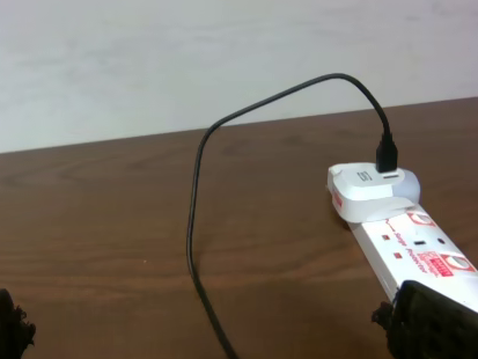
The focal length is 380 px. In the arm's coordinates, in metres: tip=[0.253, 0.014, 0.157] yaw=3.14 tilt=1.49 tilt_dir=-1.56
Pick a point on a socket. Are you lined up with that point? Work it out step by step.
Socket: pixel (420, 250)
Where the gripper would land if it went straight down: below the picture
Offset right in the picture ≈ 0.157 m
Offset up in the picture ≈ 0.168 m
Picture right, in the arm's axes = (cos(yaw), sin(yaw)) = (cos(3.14), sin(3.14)) = (-1.000, 0.002)
Picture up, in the arm's axes = (-sin(yaw), cos(yaw)) = (-0.002, -1.000)
Move = offset right × picture right + offset up × picture up = 0.157 × (-1.000, 0.002) + 0.168 × (-0.002, -1.000) = (-0.157, -0.168) m
Target = tip + move = (0.253, 0.014) + (-0.157, -0.168) = (0.096, -0.154) m
Distance to move = √((-0.157)² + (-0.168)²) = 0.230 m
Lined up (within 0.02 m)? 0.230 ≥ 0.02, so no
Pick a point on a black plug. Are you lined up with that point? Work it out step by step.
Black plug: pixel (389, 158)
Where the gripper would land if it went straight down: below the picture
Offset right in the picture ≈ 0.158 m
Offset up in the picture ≈ 0.239 m
Picture right, in the arm's axes = (cos(yaw), sin(yaw)) = (cos(3.14), sin(3.14)) = (-1.000, 0.002)
Picture up, in the arm's axes = (-sin(yaw), cos(yaw)) = (-0.002, -1.000)
Move = offset right × picture right + offset up × picture up = 0.158 × (-1.000, 0.002) + 0.239 × (-0.002, -1.000) = (-0.158, -0.239) m
Target = tip + move = (0.253, 0.014) + (-0.158, -0.239) = (0.095, -0.225) m
Distance to move = √((-0.158)² + (-0.239)²) = 0.287 m
Lined up (within 0.02 m)? 0.287 ≥ 0.02, so no
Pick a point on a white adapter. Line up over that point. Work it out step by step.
White adapter: pixel (368, 192)
Where the gripper would land if it went straight down: below the picture
Offset right in the picture ≈ 0.132 m
Offset up in the picture ≈ 0.215 m
Picture right, in the arm's axes = (cos(yaw), sin(yaw)) = (cos(3.14), sin(3.14)) = (-1.000, 0.002)
Picture up, in the arm's axes = (-sin(yaw), cos(yaw)) = (-0.002, -1.000)
Move = offset right × picture right + offset up × picture up = 0.132 × (-1.000, 0.002) + 0.215 × (-0.002, -1.000) = (-0.132, -0.215) m
Target = tip + move = (0.253, 0.014) + (-0.132, -0.215) = (0.121, -0.201) m
Distance to move = √((-0.132)² + (-0.215)²) = 0.252 m
Already lined up (within 0.02 m)? 0.252 ≥ 0.02, so no
